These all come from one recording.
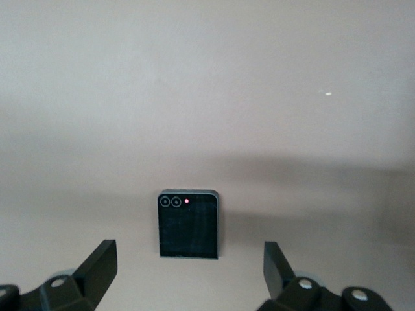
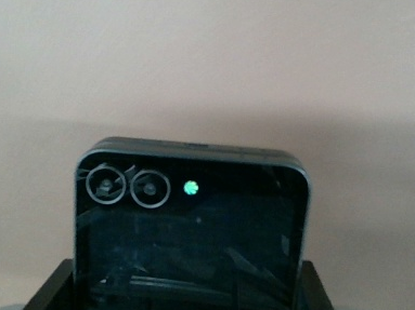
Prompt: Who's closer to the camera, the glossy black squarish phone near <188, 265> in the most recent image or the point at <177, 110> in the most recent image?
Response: the glossy black squarish phone near <188, 265> in the most recent image

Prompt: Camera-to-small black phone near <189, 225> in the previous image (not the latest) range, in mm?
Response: 296 mm

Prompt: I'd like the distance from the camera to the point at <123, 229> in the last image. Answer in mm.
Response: 133 mm

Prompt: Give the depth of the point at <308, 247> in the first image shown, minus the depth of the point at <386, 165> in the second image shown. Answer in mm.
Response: 90 mm

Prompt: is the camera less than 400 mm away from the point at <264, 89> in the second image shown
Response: yes

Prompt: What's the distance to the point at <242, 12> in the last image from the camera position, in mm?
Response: 195 mm

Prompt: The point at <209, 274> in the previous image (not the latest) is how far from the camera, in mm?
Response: 319 mm

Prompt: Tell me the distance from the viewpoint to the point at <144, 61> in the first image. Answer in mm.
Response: 286 mm

